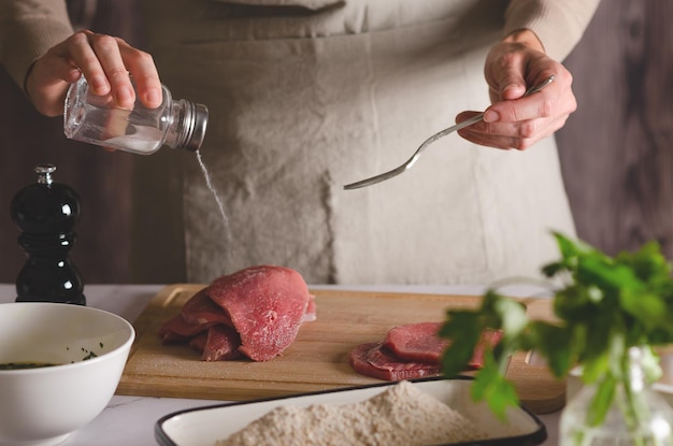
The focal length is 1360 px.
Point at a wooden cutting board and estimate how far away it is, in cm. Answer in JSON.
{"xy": [308, 349], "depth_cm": 103.2}
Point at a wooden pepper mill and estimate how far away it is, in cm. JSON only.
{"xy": [47, 241], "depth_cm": 103.2}
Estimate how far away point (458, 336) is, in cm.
71.1
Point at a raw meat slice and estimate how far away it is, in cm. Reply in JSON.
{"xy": [262, 307], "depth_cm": 102.9}
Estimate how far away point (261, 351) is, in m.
1.01
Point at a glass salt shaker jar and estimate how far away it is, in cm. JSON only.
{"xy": [133, 121], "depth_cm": 103.7}
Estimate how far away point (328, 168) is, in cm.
125.4
